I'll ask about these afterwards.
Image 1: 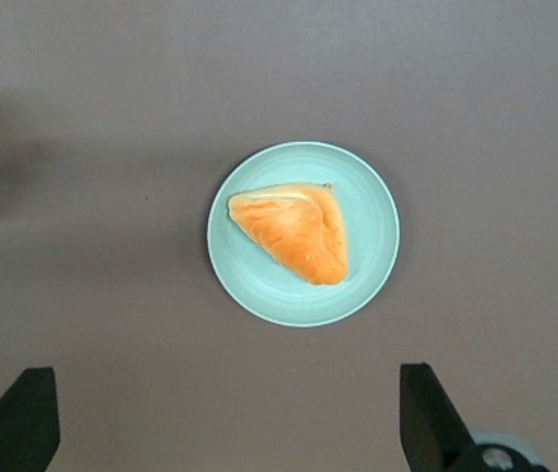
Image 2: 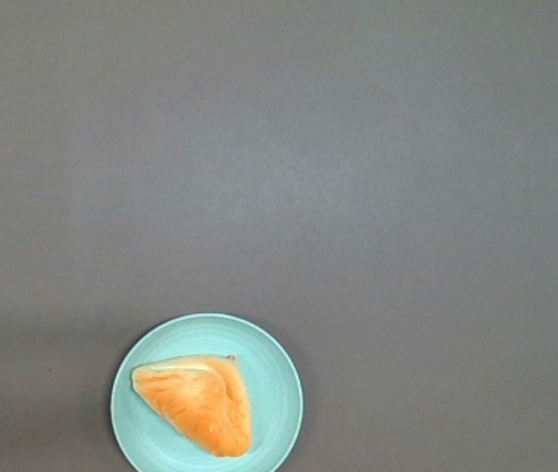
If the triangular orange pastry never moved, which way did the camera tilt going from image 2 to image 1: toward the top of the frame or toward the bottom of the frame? Toward the bottom of the frame.
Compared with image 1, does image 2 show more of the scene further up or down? Up.
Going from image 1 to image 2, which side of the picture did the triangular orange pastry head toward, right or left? Left.
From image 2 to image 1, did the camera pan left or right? Left.
